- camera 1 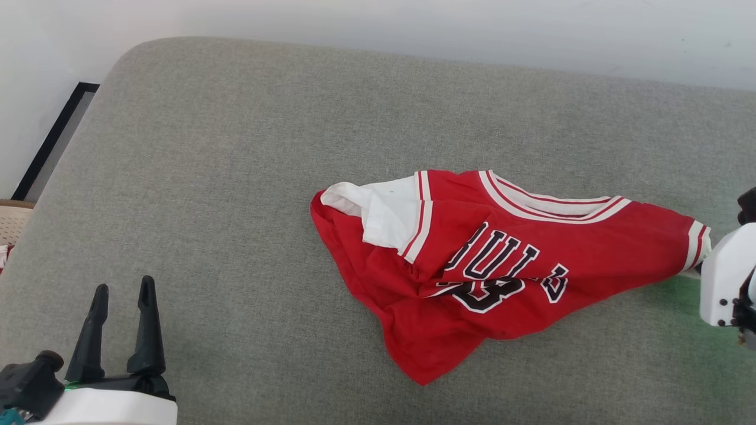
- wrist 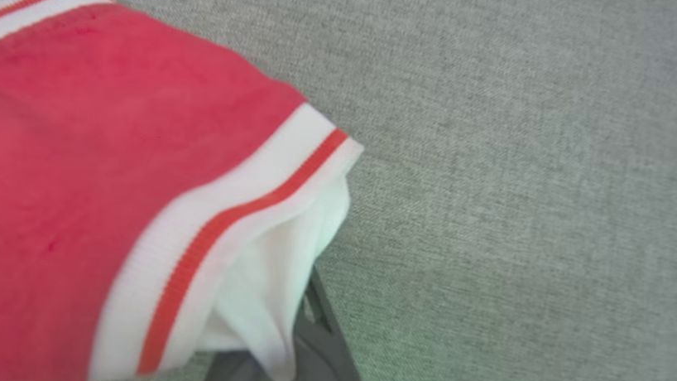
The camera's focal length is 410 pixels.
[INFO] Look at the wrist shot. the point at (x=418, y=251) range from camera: 0.151 metres
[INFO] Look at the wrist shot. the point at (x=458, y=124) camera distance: 0.165 metres
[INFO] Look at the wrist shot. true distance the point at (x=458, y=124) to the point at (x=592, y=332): 0.089 metres
